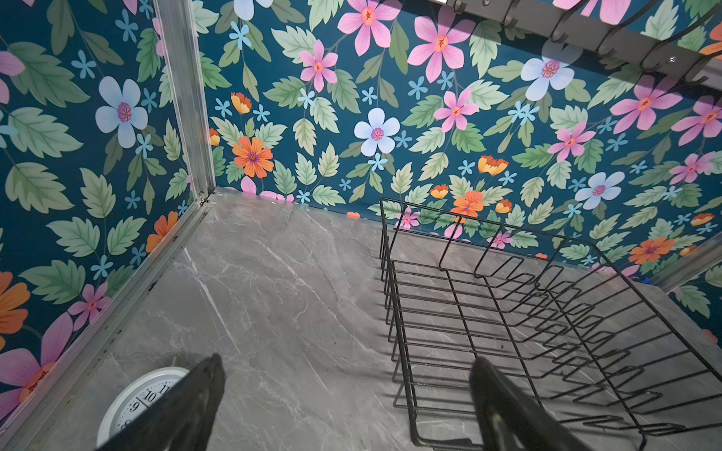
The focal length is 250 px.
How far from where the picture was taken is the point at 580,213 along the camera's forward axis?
0.581m

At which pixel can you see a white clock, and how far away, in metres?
(136, 398), 0.241 metres

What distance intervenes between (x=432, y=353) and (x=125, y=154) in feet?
1.769

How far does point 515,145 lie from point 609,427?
0.446 m

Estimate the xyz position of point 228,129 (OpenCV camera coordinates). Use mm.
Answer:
(-239, -187, 512)

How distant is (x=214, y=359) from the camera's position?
9.1cm

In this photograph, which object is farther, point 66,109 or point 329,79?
point 329,79

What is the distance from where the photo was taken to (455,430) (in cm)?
31.9

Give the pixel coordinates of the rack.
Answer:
(394,312)

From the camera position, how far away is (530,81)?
433 mm

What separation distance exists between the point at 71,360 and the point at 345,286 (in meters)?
0.374

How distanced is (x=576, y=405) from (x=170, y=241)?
2.377 ft

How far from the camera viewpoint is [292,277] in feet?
1.418

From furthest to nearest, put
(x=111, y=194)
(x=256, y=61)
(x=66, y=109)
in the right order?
(x=256, y=61), (x=111, y=194), (x=66, y=109)

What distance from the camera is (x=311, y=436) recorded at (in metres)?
0.286

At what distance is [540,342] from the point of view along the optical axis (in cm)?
44.4

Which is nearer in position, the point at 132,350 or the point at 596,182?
the point at 132,350

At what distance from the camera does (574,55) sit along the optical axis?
407 mm

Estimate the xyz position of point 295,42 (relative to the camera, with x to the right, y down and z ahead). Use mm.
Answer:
(-84, -287, 416)
